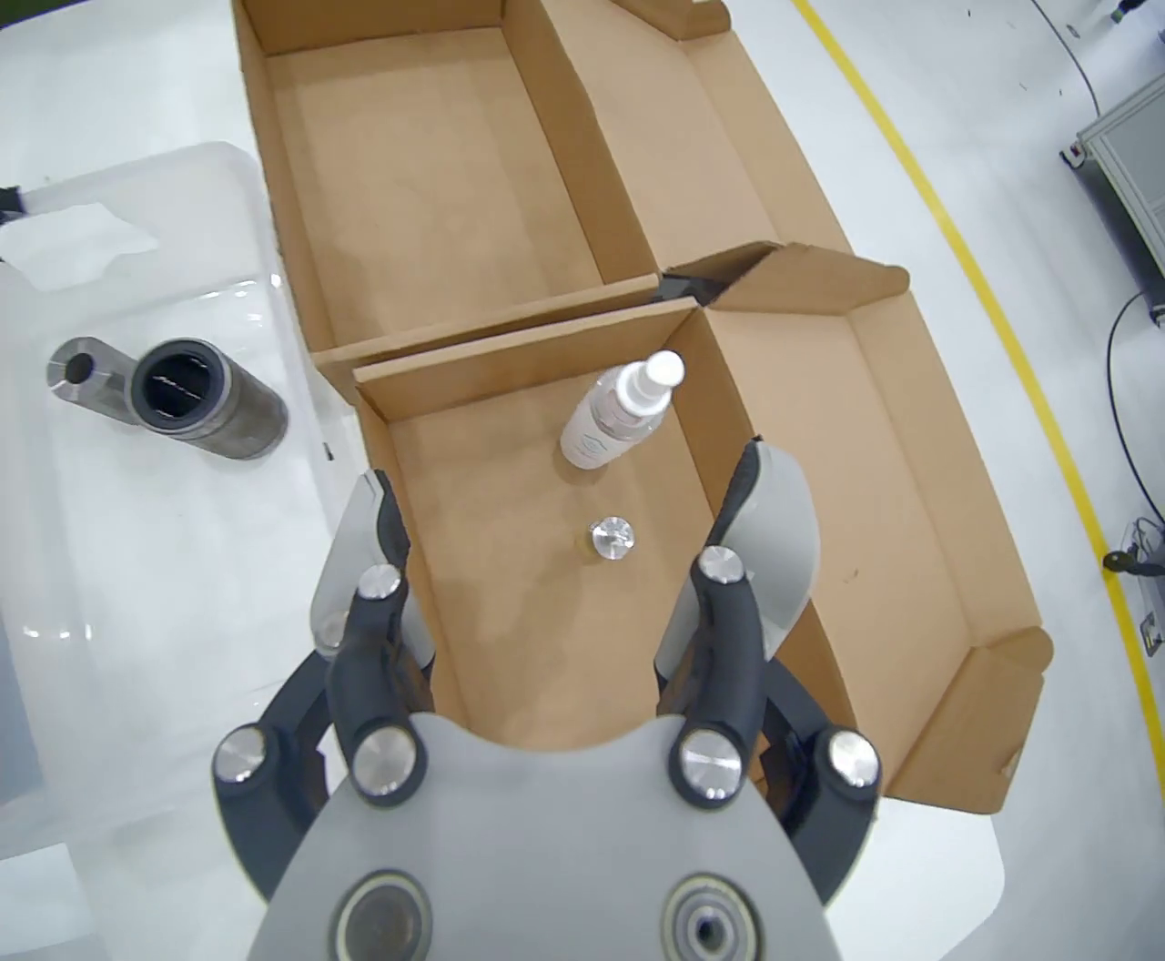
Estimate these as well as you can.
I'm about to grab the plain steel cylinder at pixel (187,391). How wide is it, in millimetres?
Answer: 50
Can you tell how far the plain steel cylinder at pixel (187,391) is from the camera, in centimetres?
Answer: 23.9
